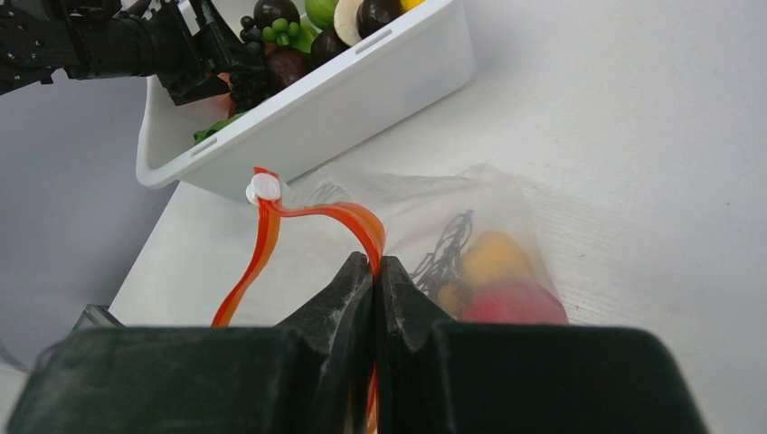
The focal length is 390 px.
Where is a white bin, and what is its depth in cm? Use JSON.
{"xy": [408, 65], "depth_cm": 39.9}
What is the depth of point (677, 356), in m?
0.292
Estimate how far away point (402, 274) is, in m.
0.122
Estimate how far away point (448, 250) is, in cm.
38.6
